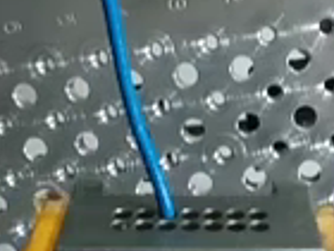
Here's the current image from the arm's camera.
### Camera-to-dark connector at pixel (184, 242) range in cm? Round it. Say it as you would aloud.
Eleven centimetres

### What depth would a depth sensor at the camera report for the spot at (20, 49) in cm? Round it. Say it as you would aloud.
Twenty-six centimetres

### Camera-to-spot at (284, 87) range in cm? Round it. Say it as you would aloud.
Twenty-five centimetres

